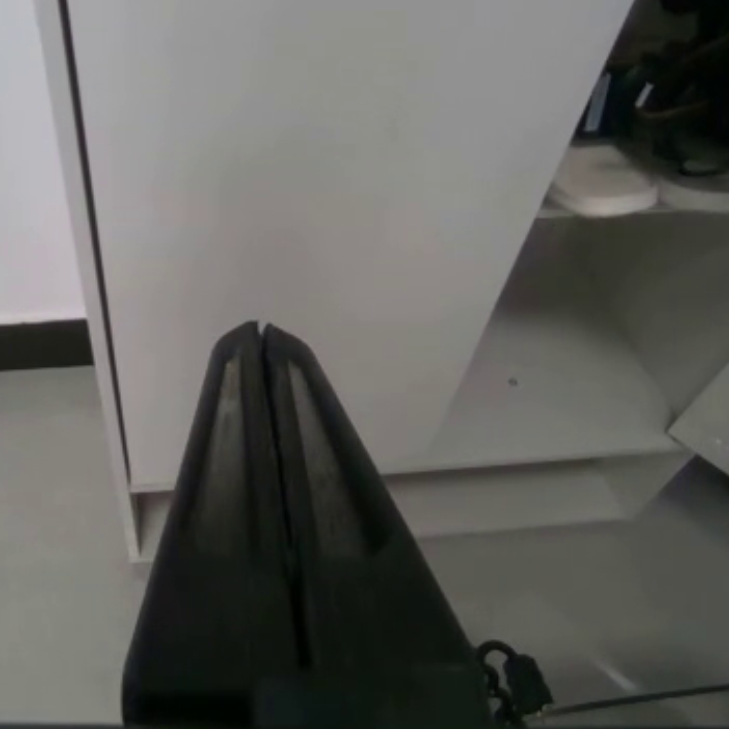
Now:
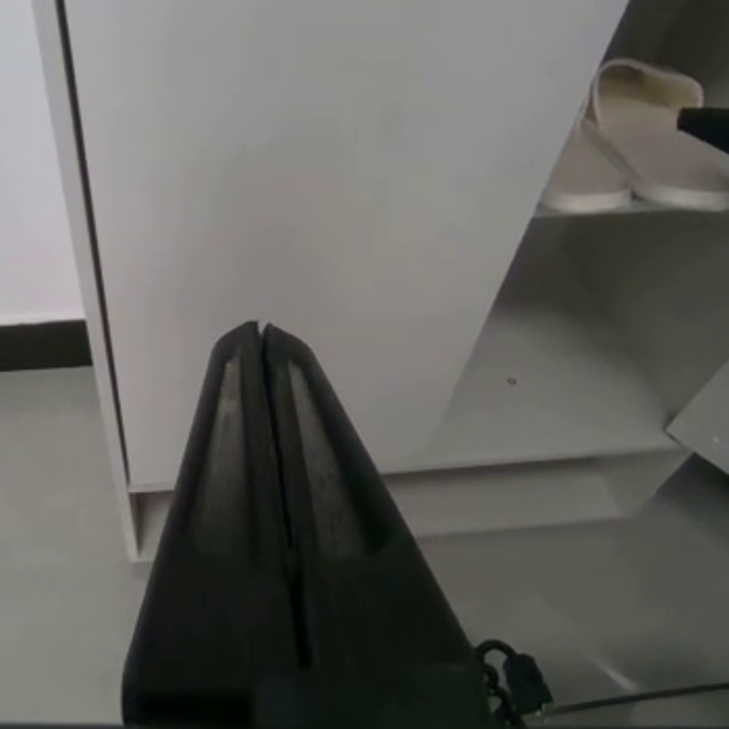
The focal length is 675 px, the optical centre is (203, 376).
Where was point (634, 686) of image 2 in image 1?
[635, 687]
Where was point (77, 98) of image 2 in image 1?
[79, 97]
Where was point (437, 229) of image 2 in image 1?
[440, 230]
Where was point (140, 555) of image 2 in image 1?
[140, 555]
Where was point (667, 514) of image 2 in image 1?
[669, 515]
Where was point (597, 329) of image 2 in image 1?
[599, 330]
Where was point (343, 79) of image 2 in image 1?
[347, 79]
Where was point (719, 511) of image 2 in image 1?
[721, 513]
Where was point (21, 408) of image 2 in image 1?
[21, 407]
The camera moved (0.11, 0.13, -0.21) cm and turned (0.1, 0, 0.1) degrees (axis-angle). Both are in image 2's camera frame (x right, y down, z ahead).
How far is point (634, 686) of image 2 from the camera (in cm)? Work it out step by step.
Same point in image 1: (635, 687)
Lens distortion: too large to triangulate
Depth ≈ 54.7 cm
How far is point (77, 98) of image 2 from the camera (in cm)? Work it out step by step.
Same point in image 1: (79, 97)
Lens distortion: small
With the camera's turn undone = (79, 97) rotated by (-0.1, 0, -0.1) degrees = (79, 99)
Disparity in x = 79 − 77 = 2 px, too small to triangulate
Depth ≈ 27.5 cm
